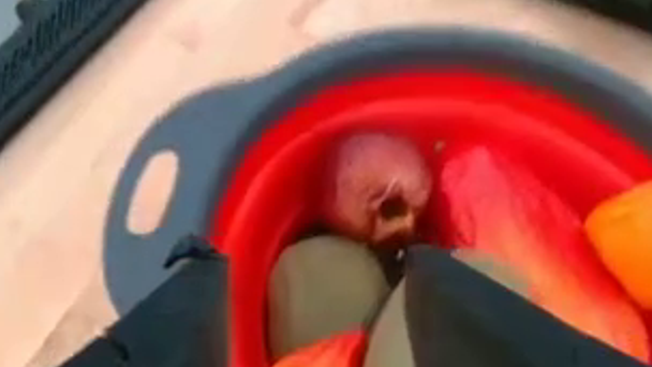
Prompt: What's the distance to the spot at (578, 338) from the camera position? Tell me briefly.
Response: The depth is 7.8 centimeters.

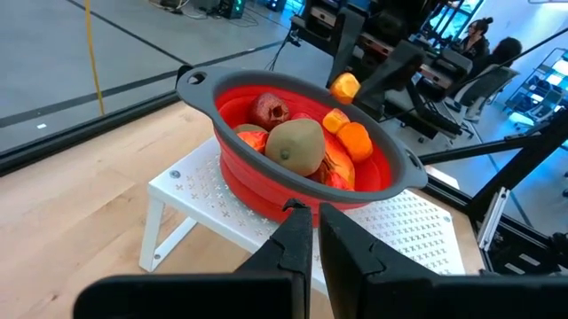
Prompt: What's the distance to the spot at (34, 18) from the camera position? Tell me briefly.
Response: The depth is 233.5 centimeters.

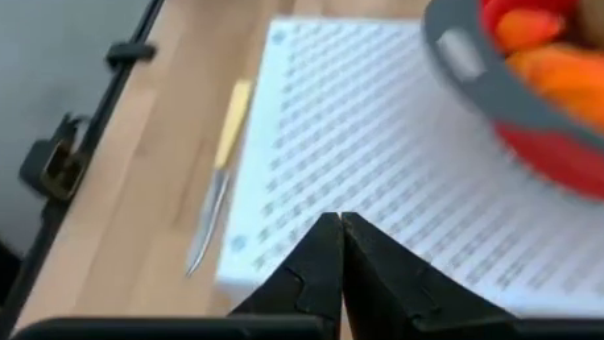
Prompt: What's the distance to the spot at (149, 36) from the camera position? Tell me briefly.
Response: The depth is 54.3 centimeters.

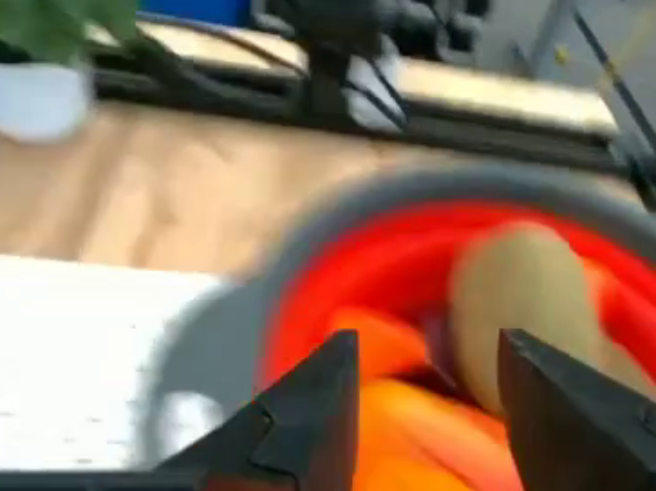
Prompt: What's the distance to the spot at (541, 120) from the camera position? Tell me briefly.
Response: The depth is 68.1 centimeters.

